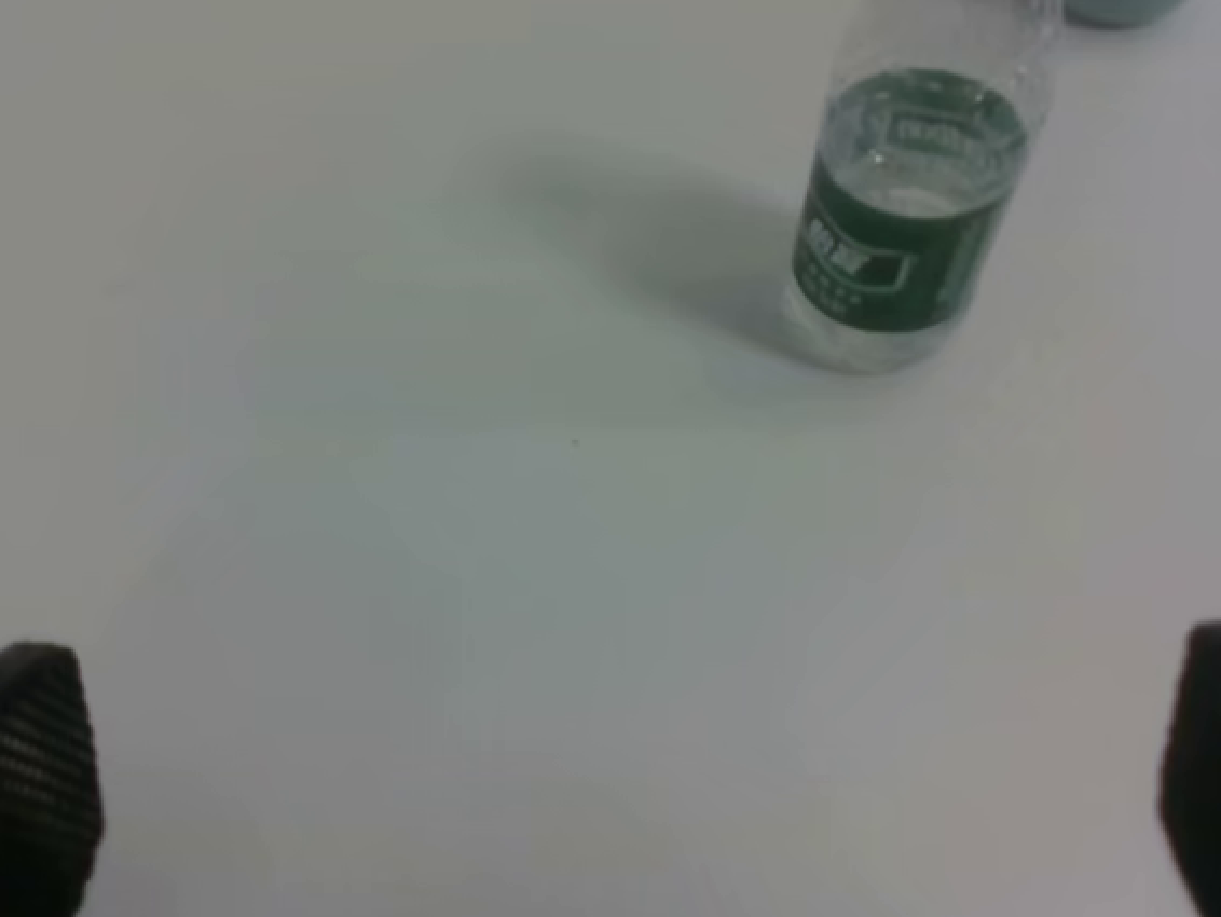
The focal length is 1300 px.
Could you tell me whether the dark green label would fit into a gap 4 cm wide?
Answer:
no
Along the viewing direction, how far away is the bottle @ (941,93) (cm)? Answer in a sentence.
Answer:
In camera coordinates, the bottle @ (941,93) has a depth of 33.7 cm.
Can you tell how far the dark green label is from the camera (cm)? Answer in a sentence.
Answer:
Looking through the camera, the dark green label is about 34.6 cm away.
